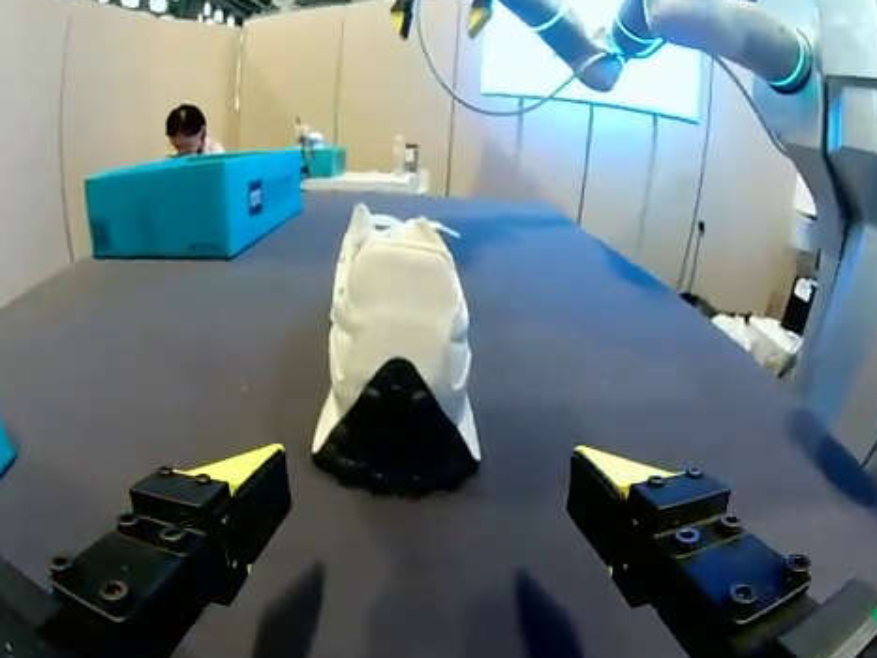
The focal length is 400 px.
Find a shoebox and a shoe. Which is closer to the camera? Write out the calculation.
Shoebox: at (200, 207), depth ≈ 48.0 cm
Shoe: at (395, 433), depth ≈ 17.4 cm
Comparison: 17.4 < 48.0
Closer: shoe
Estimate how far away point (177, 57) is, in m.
1.808
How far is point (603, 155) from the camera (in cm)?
204.8
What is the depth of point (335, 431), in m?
0.185
